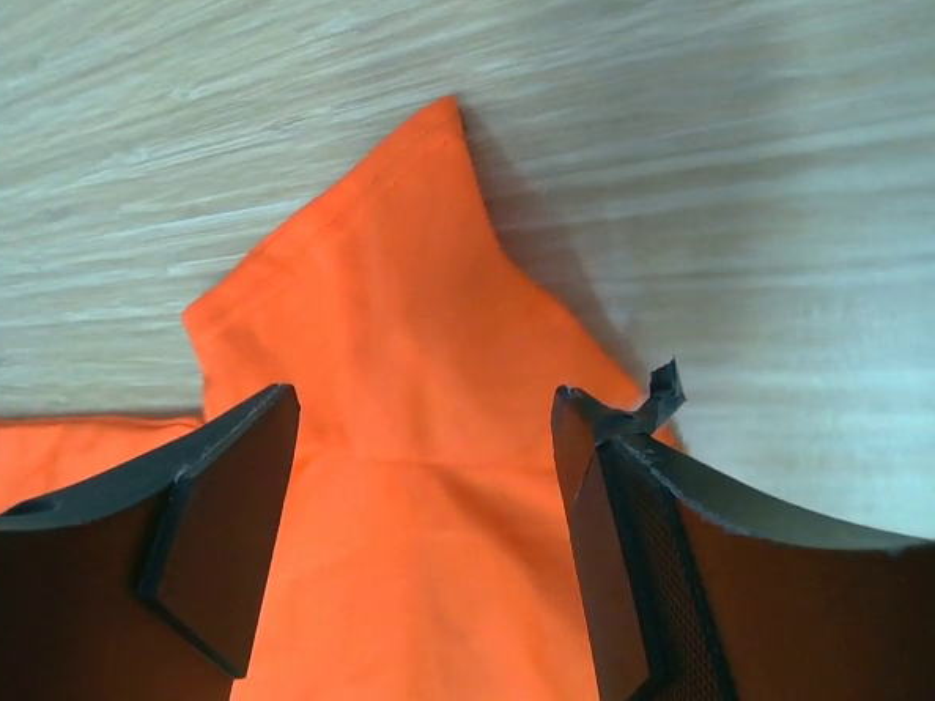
[request] How far apart are the jaw tips and the orange cloth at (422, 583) in cm? No need to be exact. Don't use digits.
[reply] Twelve centimetres
